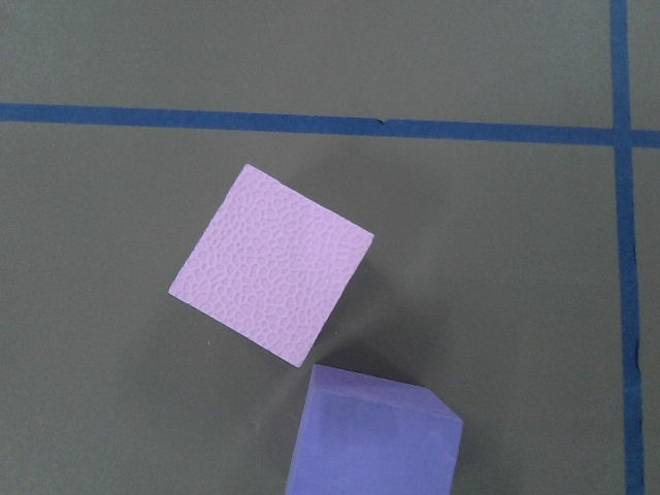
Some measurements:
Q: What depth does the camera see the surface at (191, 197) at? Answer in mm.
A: 256 millimetres
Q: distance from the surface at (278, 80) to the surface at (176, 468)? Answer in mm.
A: 211 millimetres
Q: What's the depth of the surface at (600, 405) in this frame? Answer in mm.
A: 248 millimetres
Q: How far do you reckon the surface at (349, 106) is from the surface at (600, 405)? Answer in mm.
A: 206 millimetres
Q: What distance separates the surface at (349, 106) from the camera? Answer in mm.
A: 262 millimetres
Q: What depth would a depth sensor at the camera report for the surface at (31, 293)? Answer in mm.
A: 250 millimetres
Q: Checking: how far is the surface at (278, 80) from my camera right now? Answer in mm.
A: 263 millimetres
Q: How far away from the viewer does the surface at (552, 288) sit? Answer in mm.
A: 254 millimetres
